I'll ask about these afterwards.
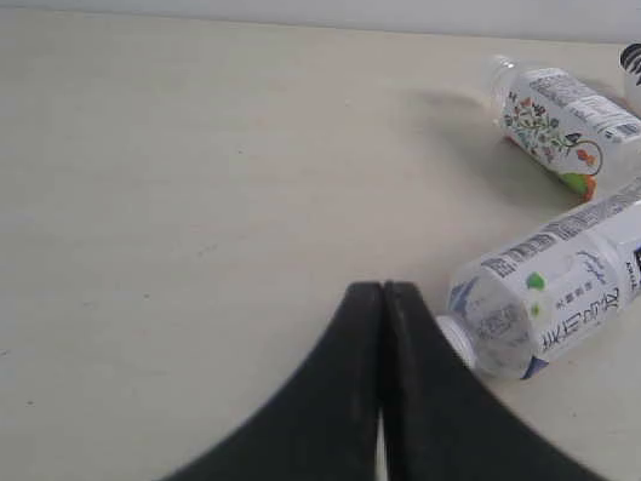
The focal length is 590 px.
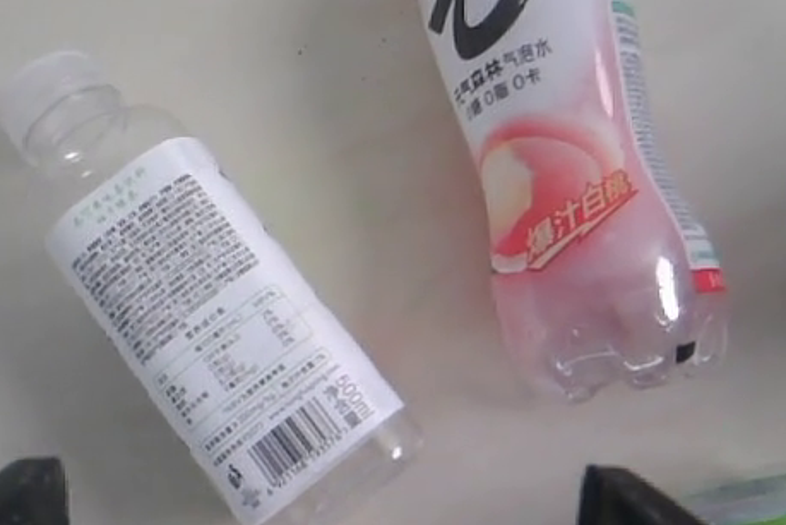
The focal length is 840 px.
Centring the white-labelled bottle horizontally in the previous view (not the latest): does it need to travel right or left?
left
